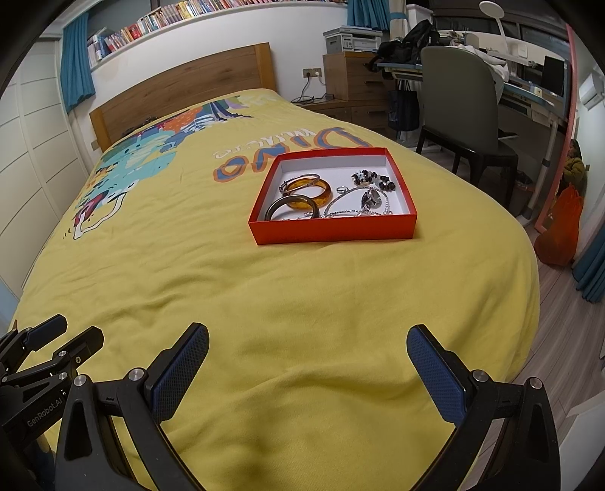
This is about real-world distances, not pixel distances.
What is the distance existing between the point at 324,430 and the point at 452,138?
110.8 centimetres

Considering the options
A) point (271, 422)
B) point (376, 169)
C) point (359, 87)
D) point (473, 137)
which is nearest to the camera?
point (271, 422)

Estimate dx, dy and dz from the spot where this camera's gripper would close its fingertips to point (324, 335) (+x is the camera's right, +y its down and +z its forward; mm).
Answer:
(14, 31, 66)

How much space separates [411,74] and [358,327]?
1.56 metres

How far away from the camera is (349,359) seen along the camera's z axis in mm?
177

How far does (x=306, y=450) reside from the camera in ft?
0.37

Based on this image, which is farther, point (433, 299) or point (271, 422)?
point (433, 299)

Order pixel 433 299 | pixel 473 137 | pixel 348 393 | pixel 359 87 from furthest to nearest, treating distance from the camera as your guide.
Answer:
pixel 359 87 > pixel 473 137 > pixel 433 299 > pixel 348 393

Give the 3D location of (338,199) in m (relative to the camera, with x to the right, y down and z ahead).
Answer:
(0.046, -0.087, 0.341)

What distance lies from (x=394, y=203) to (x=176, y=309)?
32.3cm

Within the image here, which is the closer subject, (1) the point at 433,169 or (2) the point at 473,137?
(1) the point at 433,169

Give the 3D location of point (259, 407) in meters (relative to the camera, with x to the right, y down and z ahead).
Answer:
(-0.033, 0.102, 0.133)

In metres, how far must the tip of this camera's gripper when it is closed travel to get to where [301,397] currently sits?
0.07

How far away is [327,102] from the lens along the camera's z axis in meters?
1.49

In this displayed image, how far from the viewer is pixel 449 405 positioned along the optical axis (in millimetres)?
59

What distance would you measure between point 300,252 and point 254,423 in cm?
19.2

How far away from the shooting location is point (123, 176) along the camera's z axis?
67.2 centimetres

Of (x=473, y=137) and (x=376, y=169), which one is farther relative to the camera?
(x=473, y=137)

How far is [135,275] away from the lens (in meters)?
0.28

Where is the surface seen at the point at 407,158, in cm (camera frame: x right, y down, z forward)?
(21.4, -21.4, 43.7)

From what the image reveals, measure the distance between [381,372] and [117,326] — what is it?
0.32 meters

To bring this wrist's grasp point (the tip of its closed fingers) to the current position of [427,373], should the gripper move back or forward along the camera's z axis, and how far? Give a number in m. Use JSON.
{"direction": "back", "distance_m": 0.050}

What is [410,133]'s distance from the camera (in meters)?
1.64

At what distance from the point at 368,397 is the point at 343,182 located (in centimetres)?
32.3

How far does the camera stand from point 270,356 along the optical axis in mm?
183

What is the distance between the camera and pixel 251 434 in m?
0.12

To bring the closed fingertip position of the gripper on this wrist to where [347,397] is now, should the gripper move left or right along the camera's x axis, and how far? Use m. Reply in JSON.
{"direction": "right", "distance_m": 0.028}
